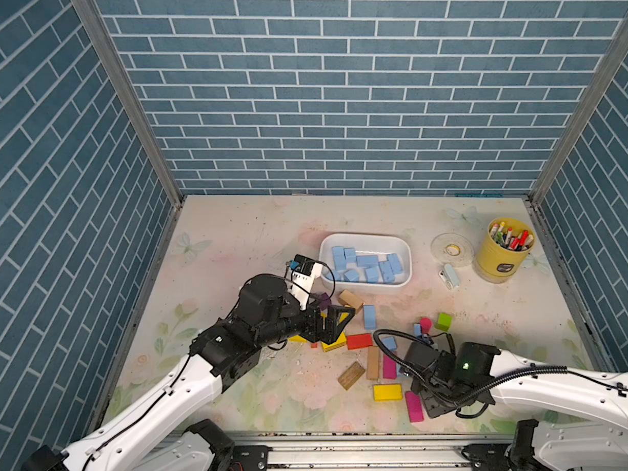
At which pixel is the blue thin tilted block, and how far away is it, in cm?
(387, 275), 103.4 cm
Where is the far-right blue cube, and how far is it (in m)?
(372, 274), 1.029 m
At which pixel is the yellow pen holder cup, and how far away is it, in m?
(507, 242), 0.999 m
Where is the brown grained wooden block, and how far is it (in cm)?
(350, 375), 85.7 cm
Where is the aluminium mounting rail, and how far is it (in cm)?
(348, 465), 76.8 cm
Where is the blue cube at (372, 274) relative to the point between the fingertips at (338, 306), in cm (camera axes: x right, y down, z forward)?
9.1, -3.0, 27.7
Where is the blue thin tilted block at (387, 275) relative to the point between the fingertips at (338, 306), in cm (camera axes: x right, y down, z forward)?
13.3, -2.7, 28.2
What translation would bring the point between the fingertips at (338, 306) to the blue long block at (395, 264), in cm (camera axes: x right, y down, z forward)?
15.7, -5.6, 30.6
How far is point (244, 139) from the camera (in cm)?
109.9
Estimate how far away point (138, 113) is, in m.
1.00
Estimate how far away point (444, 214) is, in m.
1.20
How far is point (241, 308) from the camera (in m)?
0.57
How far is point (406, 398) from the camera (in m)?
0.84
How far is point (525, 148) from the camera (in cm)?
113.1
